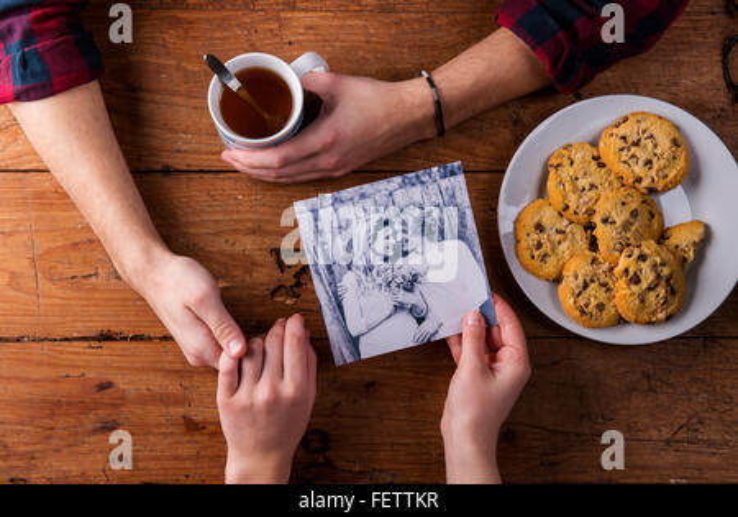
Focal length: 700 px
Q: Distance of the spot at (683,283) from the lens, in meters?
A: 0.579m
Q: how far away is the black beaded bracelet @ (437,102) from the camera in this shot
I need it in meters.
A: 0.595m
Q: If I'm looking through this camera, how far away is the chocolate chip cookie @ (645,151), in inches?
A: 22.9in
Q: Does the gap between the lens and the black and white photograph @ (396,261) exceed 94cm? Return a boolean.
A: False
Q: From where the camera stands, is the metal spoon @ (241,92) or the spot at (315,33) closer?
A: The metal spoon @ (241,92)
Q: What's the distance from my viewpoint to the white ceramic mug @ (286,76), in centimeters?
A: 54.0cm
